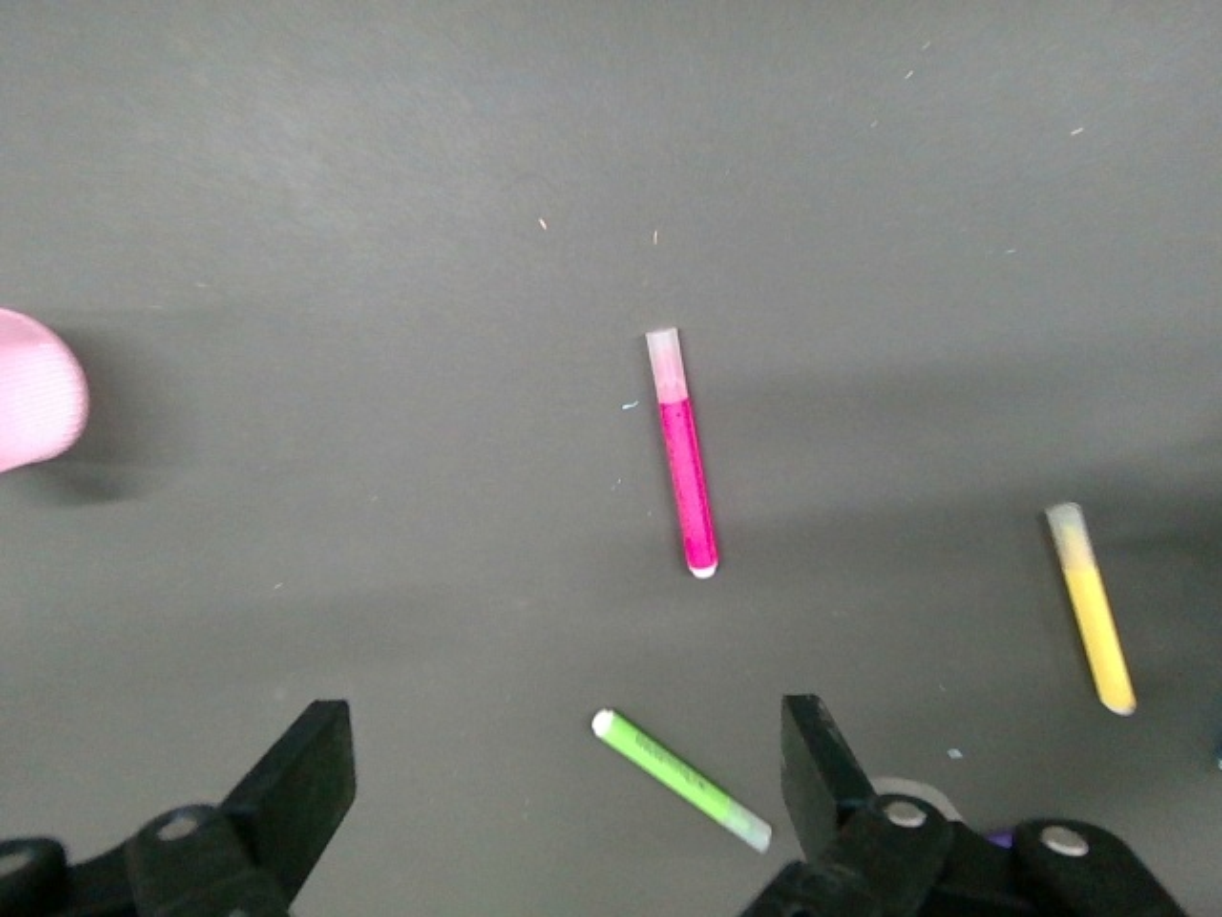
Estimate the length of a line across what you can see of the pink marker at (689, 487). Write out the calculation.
Actual span ≈ 13.2 cm
Opposite edges: (661, 331), (706, 578)
Apparent span = √((706 - 661)² + (578 - 331)²) = 251 px
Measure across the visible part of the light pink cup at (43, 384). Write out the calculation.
Actual span ≈ 6.6 cm
Opposite edges: (43, 327), (43, 459)
Apparent span = 459 - 327 = 132 px
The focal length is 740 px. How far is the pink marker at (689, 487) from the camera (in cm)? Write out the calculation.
Depth = focal length × actual span / apparent span = 740 × 13.2 / 251 = 38.9 cm
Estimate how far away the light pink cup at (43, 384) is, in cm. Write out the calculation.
Depth = focal length × actual span / apparent span = 740 × 6.6 / 132 = 37.0 cm
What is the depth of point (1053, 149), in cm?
34.5
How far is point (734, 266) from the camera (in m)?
0.36
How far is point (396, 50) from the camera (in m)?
0.34
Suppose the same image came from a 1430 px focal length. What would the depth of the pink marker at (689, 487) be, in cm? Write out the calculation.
Depth = focal length × actual span / apparent span = 1430 × 13.2 / 251 = 75.2 cm
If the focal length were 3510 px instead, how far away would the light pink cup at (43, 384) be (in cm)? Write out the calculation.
Depth = focal length × actual span / apparent span = 3510 × 6.6 / 132 = 175.5 cm
